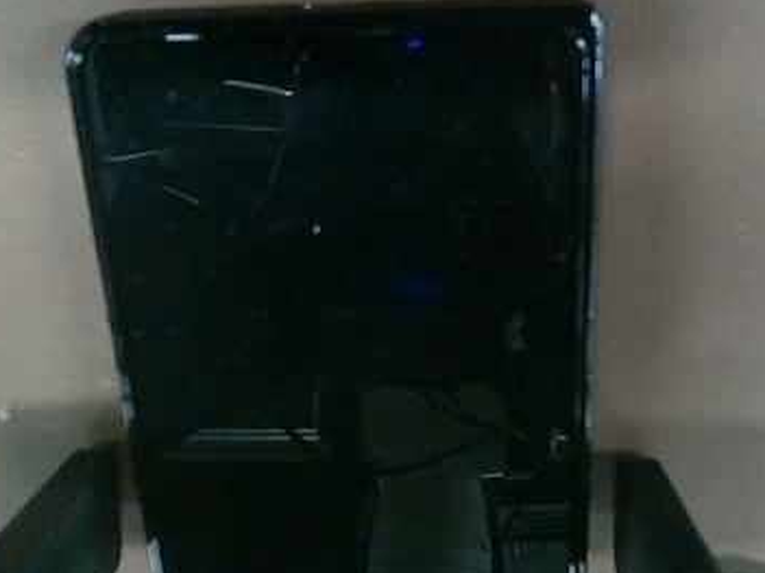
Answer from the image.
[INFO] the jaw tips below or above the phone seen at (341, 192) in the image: below
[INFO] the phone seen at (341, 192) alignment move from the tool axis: left 0 centimeters and up 6 centimeters
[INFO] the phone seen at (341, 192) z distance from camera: 11 centimeters
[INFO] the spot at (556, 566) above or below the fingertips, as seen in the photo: below
